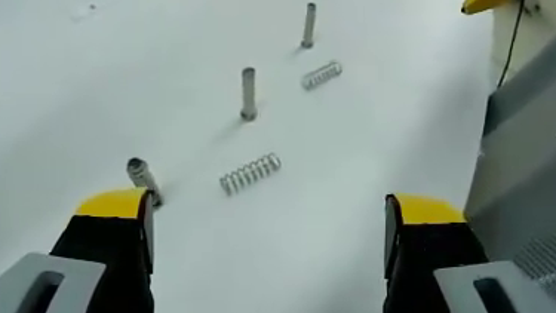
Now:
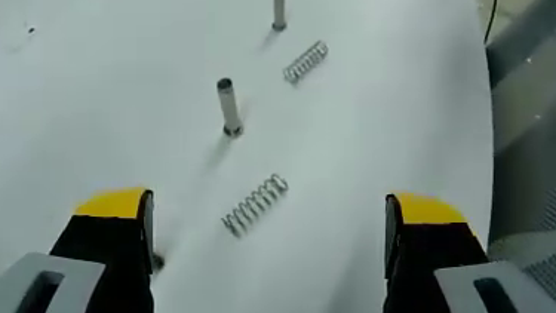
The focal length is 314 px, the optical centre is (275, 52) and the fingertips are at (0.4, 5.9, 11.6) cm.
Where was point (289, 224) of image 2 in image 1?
[275, 194]
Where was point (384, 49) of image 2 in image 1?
[393, 77]
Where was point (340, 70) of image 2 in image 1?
[351, 87]
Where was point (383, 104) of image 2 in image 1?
[380, 121]
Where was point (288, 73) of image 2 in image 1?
[304, 80]
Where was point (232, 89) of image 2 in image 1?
[253, 78]
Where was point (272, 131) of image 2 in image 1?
[281, 123]
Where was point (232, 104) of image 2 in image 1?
[251, 92]
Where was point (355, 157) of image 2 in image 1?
[344, 156]
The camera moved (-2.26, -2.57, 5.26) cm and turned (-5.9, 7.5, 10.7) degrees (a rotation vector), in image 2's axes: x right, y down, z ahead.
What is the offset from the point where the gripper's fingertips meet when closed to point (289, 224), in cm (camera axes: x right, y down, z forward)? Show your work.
In image 1: (275, 194)
Lens distortion: too large to triangulate
Depth by eye ≈ 19.4 cm
Right of the camera ≈ 1.0 cm
Down from the camera ≈ 11.9 cm
Offset = (right, down, depth) - fingertips = (1.0, 11.9, 19.4) - (0.4, 5.9, 11.6) = (0.6, 6.0, 7.8) cm
Between the fingers? no
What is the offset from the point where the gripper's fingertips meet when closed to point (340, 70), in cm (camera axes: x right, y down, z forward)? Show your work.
In image 1: (351, 87)
Lens distortion: small
Without the rotation = (351, 87) rotated by (5.9, -7.5, -10.7) degrees = (311, 44)
Shift in x = 311 - 340 = -29 px
Pixels from centre = 311 - 275 = 36 px
Depth = (focal length * move right - pixels from centre * move ahead) / shift = (314 * (-2.26) - 36 * 5.26) / (-29) = (-709.64 - 189.36) / (-29) = -899 / (-29) = 31.0 cm
Right of the camera = (x - centre x) * depth / focal length = (340 - 275) * 31.0 / 314 = 6.4 cm
Down from the camera = (y - centre y) * depth / focal length = (70 - 52) * 31.0 / 314 = 1.8 cm
Offset = (right, down, depth) - fingertips = (6.4, 1.8, 31.0) - (0.4, 5.9, 11.6) = (6.0, -4.1, 19.4) cm
Between the fingers? no
